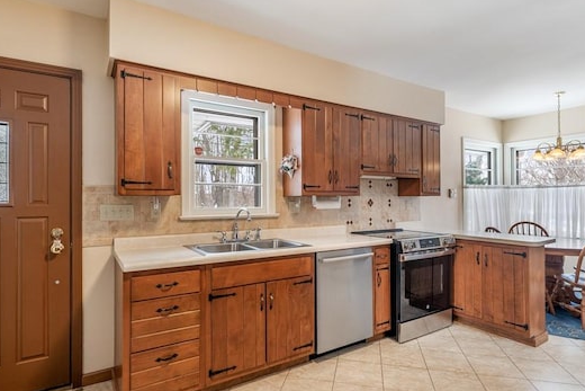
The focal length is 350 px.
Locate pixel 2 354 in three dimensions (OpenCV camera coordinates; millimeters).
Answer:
(-1904, 1043, 2255)

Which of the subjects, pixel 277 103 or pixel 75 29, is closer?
pixel 75 29

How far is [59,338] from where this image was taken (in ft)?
7.88

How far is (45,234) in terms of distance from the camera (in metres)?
2.38

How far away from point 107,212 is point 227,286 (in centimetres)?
107

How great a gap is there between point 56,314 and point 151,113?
1.55 meters

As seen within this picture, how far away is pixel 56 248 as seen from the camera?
2.37 m

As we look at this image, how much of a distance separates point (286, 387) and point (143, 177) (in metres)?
1.77

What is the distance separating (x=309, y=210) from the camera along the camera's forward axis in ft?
11.5

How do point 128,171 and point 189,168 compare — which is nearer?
point 128,171

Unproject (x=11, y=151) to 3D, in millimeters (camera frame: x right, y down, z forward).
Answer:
(-1859, -290, 2290)

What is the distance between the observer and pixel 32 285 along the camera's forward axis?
2.34 meters

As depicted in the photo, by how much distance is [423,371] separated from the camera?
2.61m

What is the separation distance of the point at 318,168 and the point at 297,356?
1.62 meters

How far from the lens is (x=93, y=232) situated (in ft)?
8.19

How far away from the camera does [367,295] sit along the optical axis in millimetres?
3032

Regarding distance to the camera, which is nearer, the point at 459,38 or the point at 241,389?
the point at 241,389

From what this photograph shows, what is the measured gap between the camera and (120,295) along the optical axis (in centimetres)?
205

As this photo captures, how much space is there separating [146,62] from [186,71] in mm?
285

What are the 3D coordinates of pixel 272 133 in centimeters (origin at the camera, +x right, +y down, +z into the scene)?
(-18, -57, 322)

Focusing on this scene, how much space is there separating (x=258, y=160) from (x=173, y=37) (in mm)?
1181
